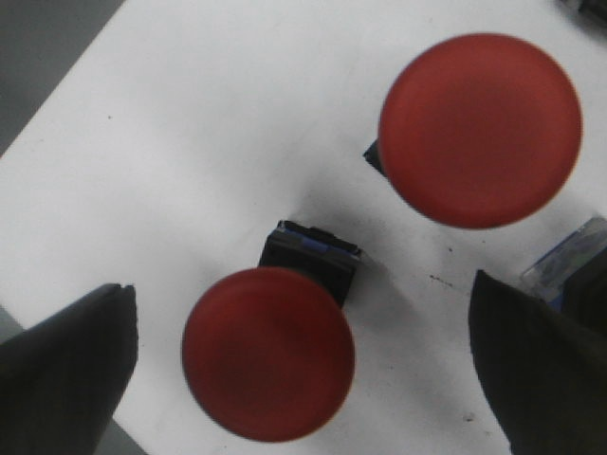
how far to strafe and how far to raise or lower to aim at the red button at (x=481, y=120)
right 3.5 cm and up 5.6 cm

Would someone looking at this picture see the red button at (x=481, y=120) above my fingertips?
yes

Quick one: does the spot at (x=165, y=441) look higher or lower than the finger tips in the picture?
lower

